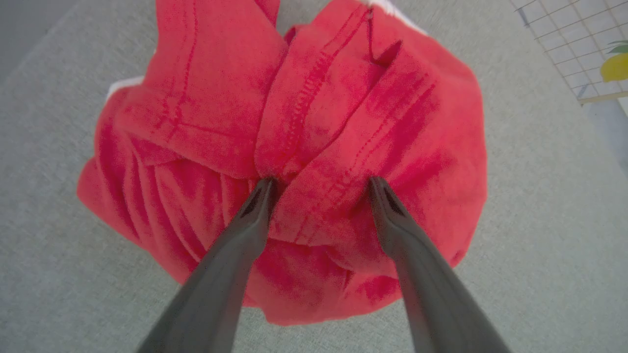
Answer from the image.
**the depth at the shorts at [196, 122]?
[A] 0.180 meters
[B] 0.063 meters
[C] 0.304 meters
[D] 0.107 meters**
[D] 0.107 meters

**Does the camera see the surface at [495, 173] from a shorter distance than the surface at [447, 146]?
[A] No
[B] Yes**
[A] No

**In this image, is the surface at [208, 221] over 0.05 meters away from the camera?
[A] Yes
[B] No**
[A] Yes

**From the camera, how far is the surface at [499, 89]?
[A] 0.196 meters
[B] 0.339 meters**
[A] 0.196 meters

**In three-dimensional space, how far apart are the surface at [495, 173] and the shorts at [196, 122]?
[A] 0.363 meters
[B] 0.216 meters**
[B] 0.216 meters

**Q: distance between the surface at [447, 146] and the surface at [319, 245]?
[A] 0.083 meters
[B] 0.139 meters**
[A] 0.083 meters

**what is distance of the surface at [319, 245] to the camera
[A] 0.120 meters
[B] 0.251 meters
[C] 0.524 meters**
[A] 0.120 meters

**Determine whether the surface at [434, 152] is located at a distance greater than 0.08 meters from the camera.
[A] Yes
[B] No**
[A] Yes

